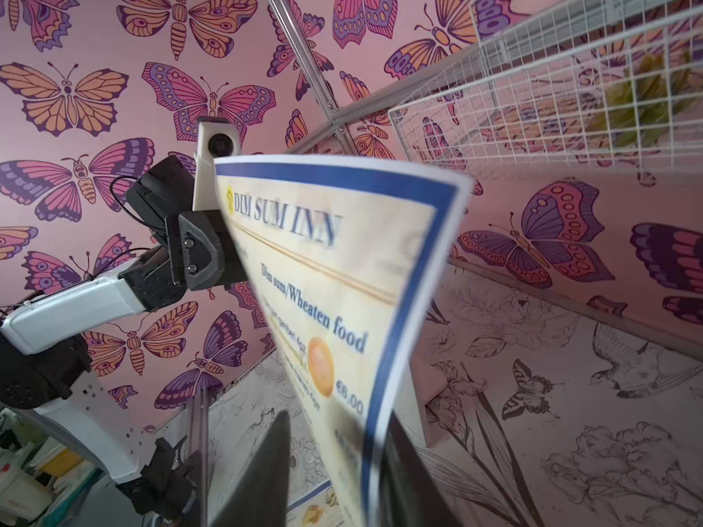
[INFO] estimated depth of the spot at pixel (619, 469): 352 millimeters
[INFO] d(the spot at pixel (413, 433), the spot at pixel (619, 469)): 240 millimeters
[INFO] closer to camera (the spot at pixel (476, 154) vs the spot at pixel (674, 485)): the spot at pixel (674, 485)
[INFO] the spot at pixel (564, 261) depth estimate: 514 millimeters
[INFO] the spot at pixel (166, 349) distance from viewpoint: 797 millimeters
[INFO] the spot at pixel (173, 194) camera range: 314 millimeters
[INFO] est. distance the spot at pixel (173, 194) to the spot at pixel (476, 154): 481 millimeters
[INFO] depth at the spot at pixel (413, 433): 479 millimeters
